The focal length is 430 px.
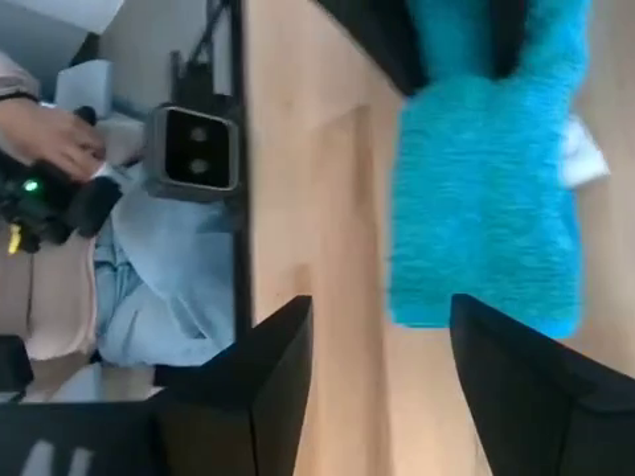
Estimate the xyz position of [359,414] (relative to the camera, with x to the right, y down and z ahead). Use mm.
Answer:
(18, 75, 180)

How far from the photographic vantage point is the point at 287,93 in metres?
0.232

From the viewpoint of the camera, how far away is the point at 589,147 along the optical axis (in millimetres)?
121

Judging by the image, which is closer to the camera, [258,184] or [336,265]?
[336,265]

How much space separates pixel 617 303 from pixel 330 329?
0.378 ft

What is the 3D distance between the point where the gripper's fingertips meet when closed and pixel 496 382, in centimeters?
3.6

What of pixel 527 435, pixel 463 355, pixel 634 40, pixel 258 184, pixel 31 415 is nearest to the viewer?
pixel 31 415

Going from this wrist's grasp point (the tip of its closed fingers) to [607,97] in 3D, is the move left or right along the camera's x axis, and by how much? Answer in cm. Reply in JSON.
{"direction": "right", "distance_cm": 6.7}

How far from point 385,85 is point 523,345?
0.449 ft

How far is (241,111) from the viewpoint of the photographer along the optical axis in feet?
0.858

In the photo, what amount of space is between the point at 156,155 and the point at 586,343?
8.09 inches

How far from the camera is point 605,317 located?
116mm

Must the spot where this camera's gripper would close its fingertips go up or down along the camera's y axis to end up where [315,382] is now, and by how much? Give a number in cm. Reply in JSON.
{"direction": "down", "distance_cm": 4.9}

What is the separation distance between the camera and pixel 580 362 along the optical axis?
0.066m

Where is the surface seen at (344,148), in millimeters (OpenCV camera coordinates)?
(13, -41, 198)

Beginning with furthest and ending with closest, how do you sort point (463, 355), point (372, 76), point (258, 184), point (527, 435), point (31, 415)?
point (258, 184) → point (372, 76) → point (463, 355) → point (527, 435) → point (31, 415)

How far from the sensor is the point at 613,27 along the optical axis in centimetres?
11.9

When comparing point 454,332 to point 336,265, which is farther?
point 336,265

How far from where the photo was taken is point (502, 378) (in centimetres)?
7.6

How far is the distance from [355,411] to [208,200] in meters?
0.139

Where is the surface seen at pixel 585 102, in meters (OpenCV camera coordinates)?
(0.080, -0.040, 0.123)

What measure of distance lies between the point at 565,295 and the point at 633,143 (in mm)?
47

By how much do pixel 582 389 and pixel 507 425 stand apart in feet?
0.068

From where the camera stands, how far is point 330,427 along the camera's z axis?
193mm

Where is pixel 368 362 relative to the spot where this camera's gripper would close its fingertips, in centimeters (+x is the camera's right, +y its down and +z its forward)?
(0.5, 3.3, 7.0)

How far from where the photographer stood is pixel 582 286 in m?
0.121

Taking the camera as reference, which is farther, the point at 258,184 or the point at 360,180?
the point at 258,184
